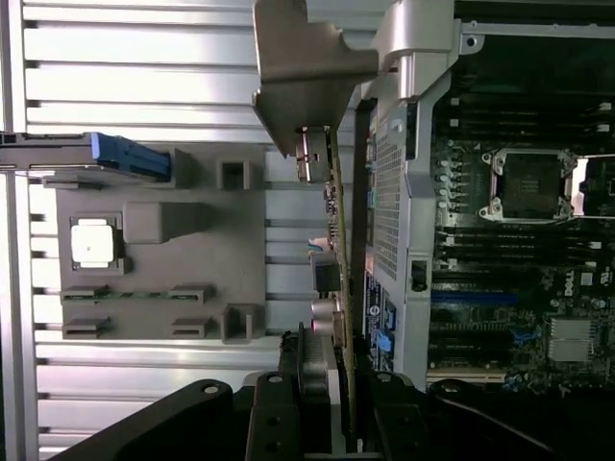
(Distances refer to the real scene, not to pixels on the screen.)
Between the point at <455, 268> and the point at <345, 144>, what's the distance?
About 6.7 inches apart.
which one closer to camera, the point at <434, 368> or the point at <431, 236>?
The point at <431, 236> is the nearer one.
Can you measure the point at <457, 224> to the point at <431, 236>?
roughly 6.6 inches
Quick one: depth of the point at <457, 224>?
It's 15.1 inches away.
